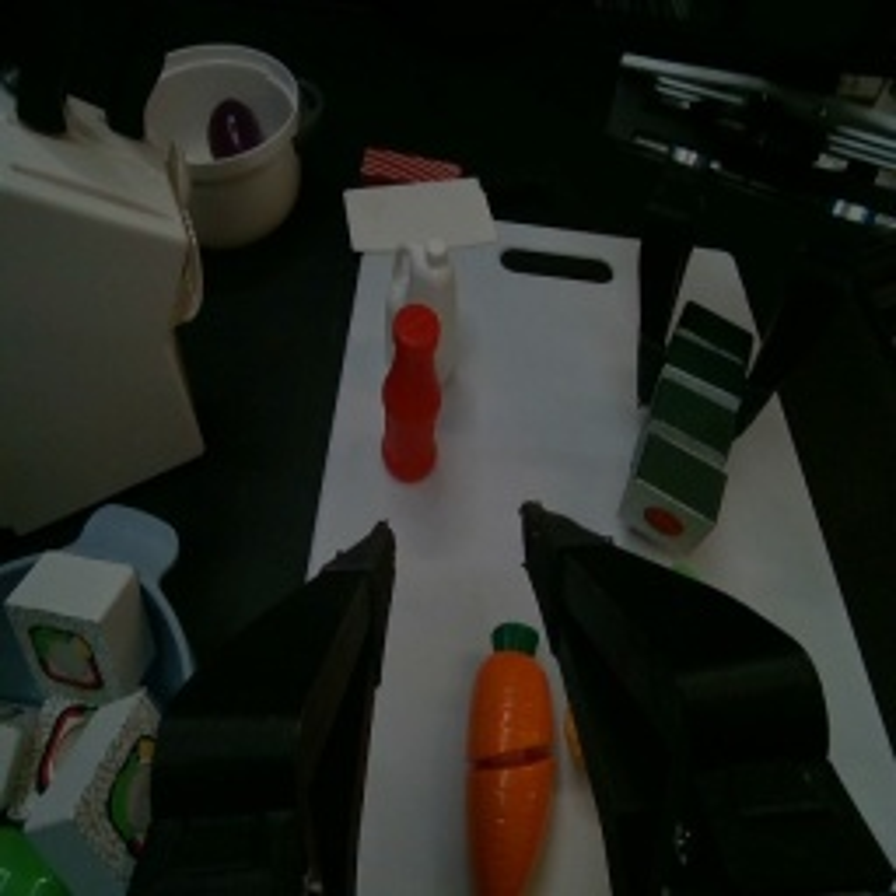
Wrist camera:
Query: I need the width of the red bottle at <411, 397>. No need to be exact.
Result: Around 1 inch
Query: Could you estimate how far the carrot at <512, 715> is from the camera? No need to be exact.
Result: Around 9 inches
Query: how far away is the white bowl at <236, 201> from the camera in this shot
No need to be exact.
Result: Around 15 inches
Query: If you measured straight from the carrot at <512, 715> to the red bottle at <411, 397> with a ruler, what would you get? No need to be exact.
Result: Around 5 inches
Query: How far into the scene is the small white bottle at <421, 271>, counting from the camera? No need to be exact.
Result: Around 12 inches
